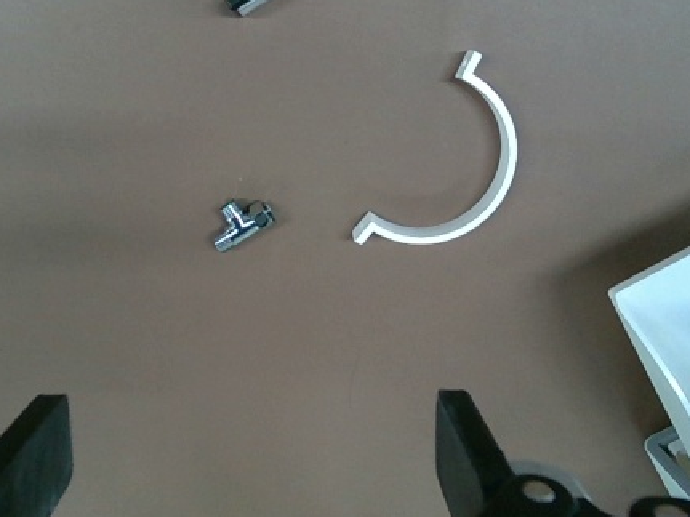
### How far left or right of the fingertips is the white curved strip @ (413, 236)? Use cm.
It's 11.5 cm right.

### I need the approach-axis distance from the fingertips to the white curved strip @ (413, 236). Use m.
I'd say 0.391 m.

